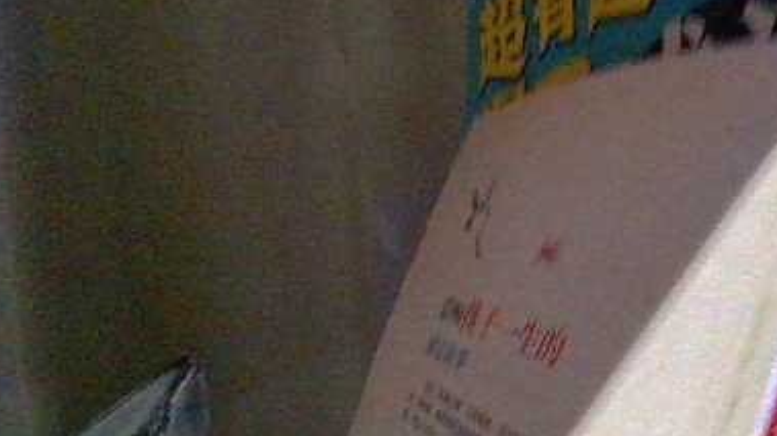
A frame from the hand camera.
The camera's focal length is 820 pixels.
Question: Which way must the leaning white paperback located at (624, 420) move to be centred horizontally in the photo, right or left? Format: JSON
Answer: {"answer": "left"}

Question: Should the gripper go up or down in the frame to retreat from the leaning white paperback located at (624, 420)? Format: JSON
Answer: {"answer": "up"}

